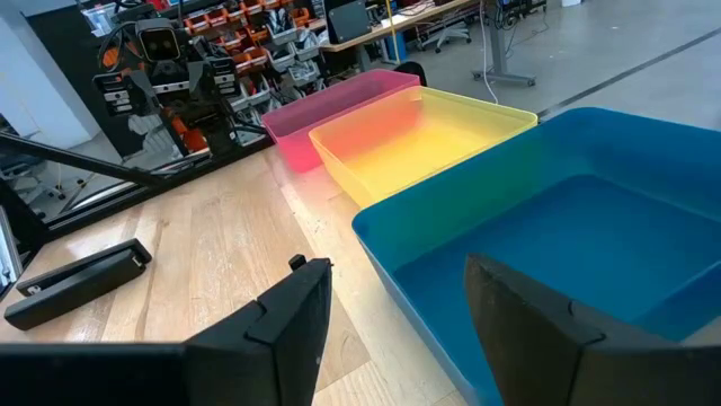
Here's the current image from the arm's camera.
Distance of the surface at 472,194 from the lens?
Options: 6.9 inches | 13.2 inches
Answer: 13.2 inches
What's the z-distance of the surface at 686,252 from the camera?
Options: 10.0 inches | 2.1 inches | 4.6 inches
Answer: 10.0 inches
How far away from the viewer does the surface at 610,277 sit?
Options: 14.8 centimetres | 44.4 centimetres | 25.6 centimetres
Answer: 25.6 centimetres
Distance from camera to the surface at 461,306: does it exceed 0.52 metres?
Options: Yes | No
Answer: No
